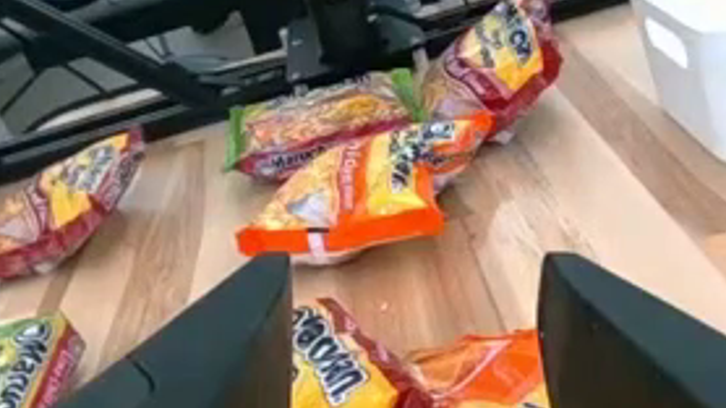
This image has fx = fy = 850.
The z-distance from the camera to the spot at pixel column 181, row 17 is 48 in.
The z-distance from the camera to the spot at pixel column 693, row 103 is 18 in.
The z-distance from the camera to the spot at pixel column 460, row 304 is 16 in.
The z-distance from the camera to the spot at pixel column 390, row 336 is 15 in.
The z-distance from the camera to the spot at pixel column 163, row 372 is 3 in.
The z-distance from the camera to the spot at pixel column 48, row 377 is 15 in.
